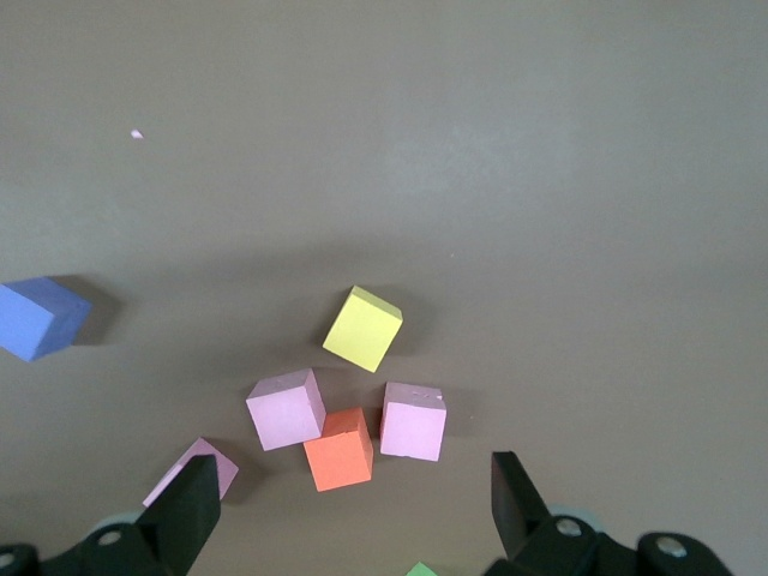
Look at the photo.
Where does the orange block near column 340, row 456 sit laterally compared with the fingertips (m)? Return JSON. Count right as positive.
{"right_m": -0.035}
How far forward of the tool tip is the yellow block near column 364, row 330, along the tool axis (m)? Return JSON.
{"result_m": 0.300}
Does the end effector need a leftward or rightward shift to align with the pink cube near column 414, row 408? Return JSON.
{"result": "right"}
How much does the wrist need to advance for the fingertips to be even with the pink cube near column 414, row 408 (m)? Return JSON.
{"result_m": 0.304}
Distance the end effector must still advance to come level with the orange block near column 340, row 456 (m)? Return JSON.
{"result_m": 0.306}
